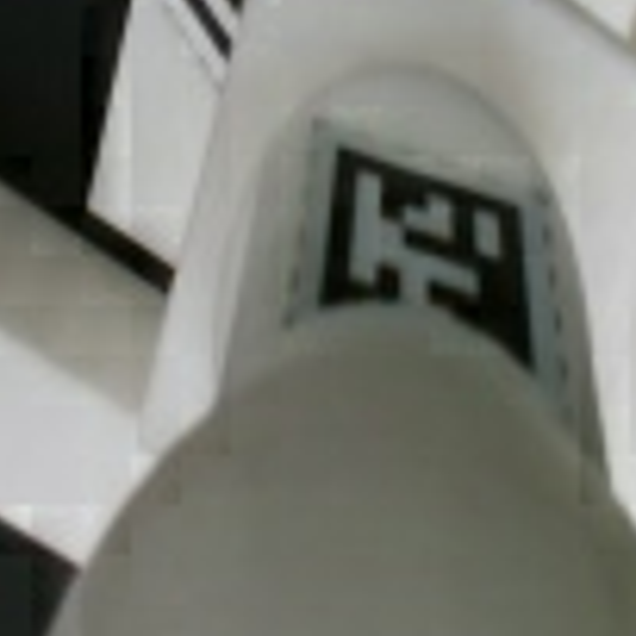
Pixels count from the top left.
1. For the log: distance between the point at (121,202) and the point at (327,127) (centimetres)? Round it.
8 cm
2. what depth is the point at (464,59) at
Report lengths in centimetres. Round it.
12 cm
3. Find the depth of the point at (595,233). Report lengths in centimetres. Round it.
13 cm
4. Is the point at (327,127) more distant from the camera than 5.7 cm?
Yep
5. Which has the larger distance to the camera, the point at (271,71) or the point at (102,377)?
The point at (102,377)
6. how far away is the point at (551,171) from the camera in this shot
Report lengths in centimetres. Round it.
12 cm
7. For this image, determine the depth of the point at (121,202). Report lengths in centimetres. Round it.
19 cm
